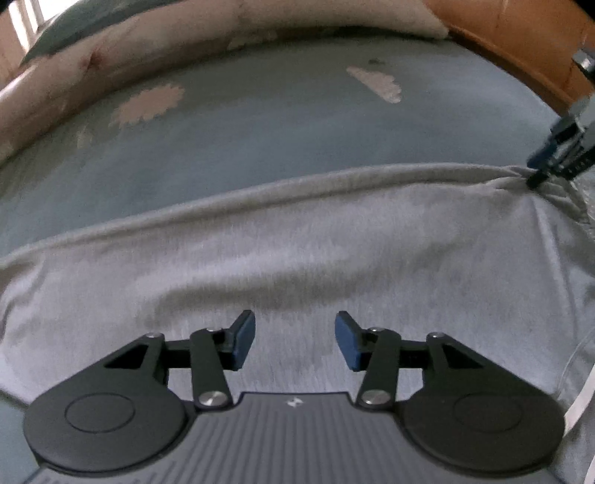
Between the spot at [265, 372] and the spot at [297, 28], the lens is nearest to the spot at [265, 372].
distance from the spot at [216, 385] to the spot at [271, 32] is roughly 62.1 centimetres
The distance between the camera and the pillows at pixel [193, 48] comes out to 41.0 centimetres.
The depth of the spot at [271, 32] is 44.4 centimetres.
